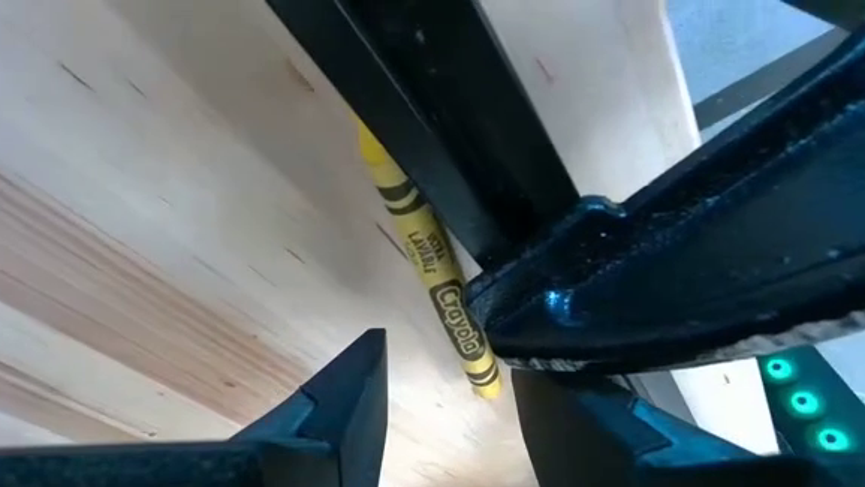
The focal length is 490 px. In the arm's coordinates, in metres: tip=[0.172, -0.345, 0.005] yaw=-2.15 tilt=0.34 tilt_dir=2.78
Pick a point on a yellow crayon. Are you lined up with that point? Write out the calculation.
Yellow crayon: at (421, 256)
Where the gripper would land: (459, 327)
Offset right in the picture ≈ -0.009 m
Offset up in the picture ≈ 0.023 m
Picture right, in the arm's axes = (cos(yaw), sin(yaw)) = (cos(-2.15), sin(-2.15)) = (-0.547, -0.837)
Picture up, in the arm's axes = (-sin(yaw), cos(yaw)) = (0.837, -0.547)
Move = offset right × picture right + offset up × picture up = -0.009 × (-0.547, -0.837) + 0.023 × (0.837, -0.547) = (0.024, -0.005) m
Goal = tip + move = (0.172, -0.345) + (0.024, -0.005) = (0.196, -0.350) m
Length of the move = √(0.024² + (-0.005)²) = 0.025 m
Lined up (within 0.02 m)? 0.025 ≥ 0.02, so no
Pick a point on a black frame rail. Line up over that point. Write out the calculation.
Black frame rail: at (424, 122)
Where the gripper would land: (459, 327)
Offset right in the picture ≈ -0.010 m
Offset up in the picture ≈ 0.057 m
Picture right, in the arm's axes = (cos(yaw), sin(yaw)) = (cos(-2.15), sin(-2.15)) = (-0.547, -0.837)
Picture up, in the arm's axes = (-sin(yaw), cos(yaw)) = (0.837, -0.547)
Move = offset right × picture right + offset up × picture up = -0.010 × (-0.547, -0.837) + 0.057 × (0.837, -0.547) = (0.053, -0.023) m
Goal = tip + move = (0.172, -0.345) + (0.053, -0.023) = (0.225, -0.368) m
Length of the move = √(0.053² + (-0.023)²) = 0.058 m
Lined up before the move (within 0.02 m)? 0.058 ≥ 0.02, so no
